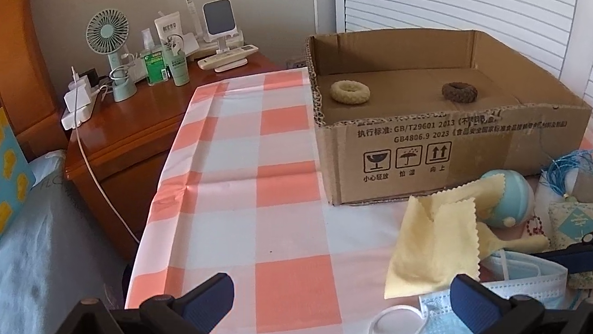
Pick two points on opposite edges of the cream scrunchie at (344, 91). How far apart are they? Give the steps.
True size ≈ 4.4 cm
Edges: (330, 92), (370, 92)
Size in the image = 370 − 330 = 40 px
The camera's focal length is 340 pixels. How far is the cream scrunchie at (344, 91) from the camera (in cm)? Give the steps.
Distance from the camera = focal length × true size / size in the image = 340 × 4.4 / 40 = 37.4 cm
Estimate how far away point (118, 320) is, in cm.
7.7
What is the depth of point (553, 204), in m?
0.23
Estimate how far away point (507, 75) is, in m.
0.38
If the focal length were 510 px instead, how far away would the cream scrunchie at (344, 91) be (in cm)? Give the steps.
Distance from the camera = focal length × true size / size in the image = 510 × 4.4 / 40 = 56.1 cm
